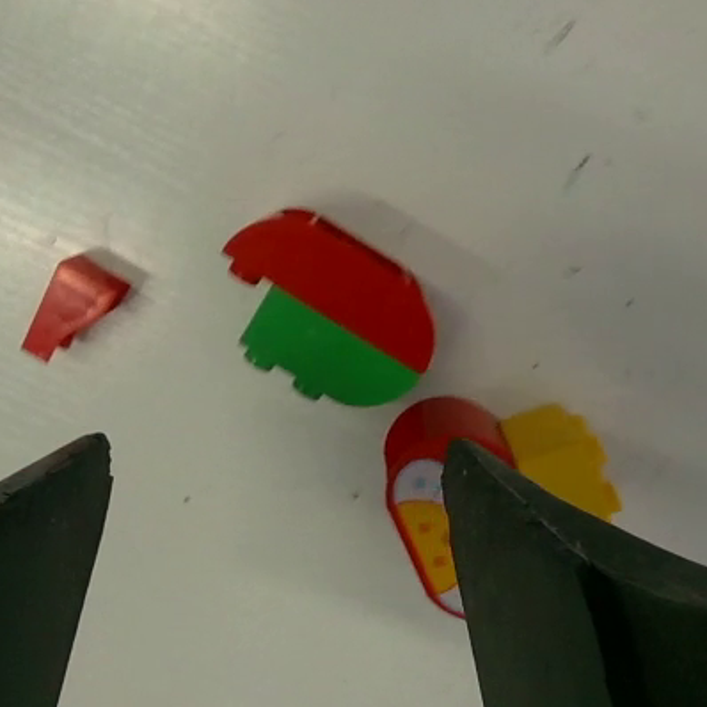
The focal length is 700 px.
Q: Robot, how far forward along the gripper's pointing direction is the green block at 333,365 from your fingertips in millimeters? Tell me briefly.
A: The green block at 333,365 is 42 mm ahead.
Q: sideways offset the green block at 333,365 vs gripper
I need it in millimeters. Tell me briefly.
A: Just about 15 mm to the right.
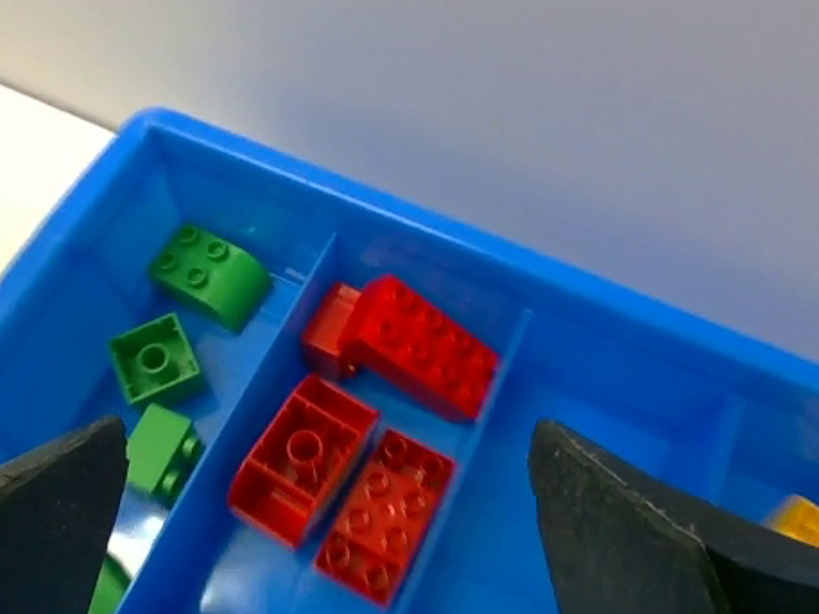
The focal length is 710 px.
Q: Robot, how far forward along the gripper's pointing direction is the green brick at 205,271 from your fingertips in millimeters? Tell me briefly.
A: The green brick at 205,271 is 145 mm ahead.
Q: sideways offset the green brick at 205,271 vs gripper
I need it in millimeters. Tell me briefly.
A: Just about 60 mm to the left.
